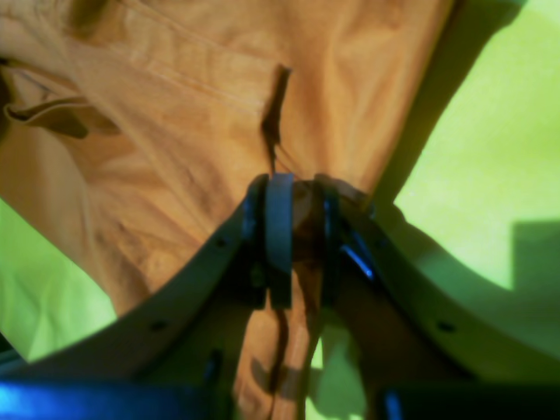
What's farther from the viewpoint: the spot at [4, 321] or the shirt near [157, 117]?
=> spot at [4, 321]
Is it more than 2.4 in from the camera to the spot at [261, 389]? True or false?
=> True
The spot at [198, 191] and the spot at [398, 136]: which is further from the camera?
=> spot at [198, 191]
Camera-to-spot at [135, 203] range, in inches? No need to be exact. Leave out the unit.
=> 6
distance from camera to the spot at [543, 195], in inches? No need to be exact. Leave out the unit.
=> 4
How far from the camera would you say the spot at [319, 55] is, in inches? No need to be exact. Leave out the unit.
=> 5
